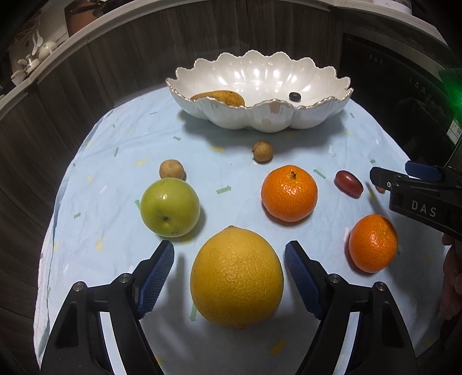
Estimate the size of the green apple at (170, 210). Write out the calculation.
Actual span ≈ 4.5 cm
Edge pixels: (170, 177), (170, 237)
Apparent span = 237 - 177 = 60 px
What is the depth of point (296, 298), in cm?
10.7
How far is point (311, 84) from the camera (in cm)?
25.6
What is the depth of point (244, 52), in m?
0.502
